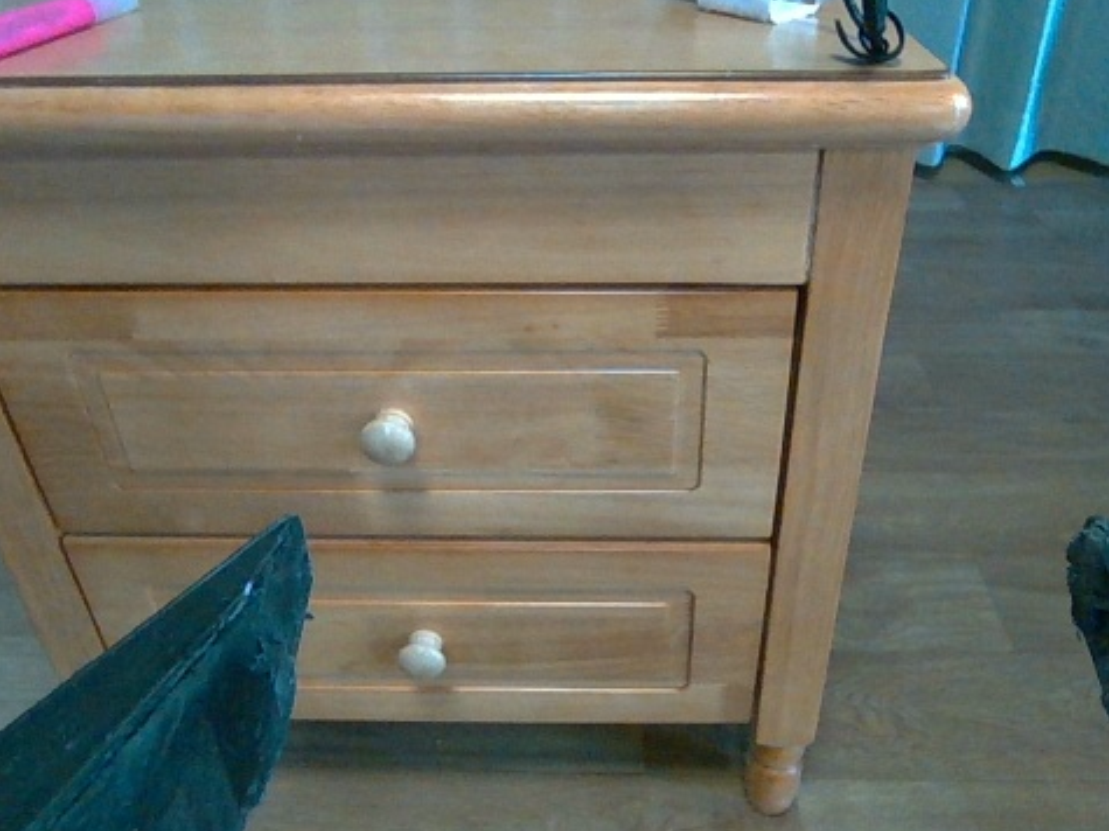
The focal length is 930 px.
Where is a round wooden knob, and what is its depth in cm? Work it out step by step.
Location: (388, 437)
Edges: (371, 459), (412, 418)
Apparent size = sqrt((412 - 371)^2 + (459 - 418)^2) = 58 px
Real size ≈ 2.6 cm
Depth = focal length * real size / apparent size = 930 * 2.6 / 58 = 41.7 cm
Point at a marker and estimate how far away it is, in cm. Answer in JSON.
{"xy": [24, 26], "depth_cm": 39.3}
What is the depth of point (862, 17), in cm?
33.7
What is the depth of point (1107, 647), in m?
0.093
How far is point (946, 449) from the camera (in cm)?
93.8
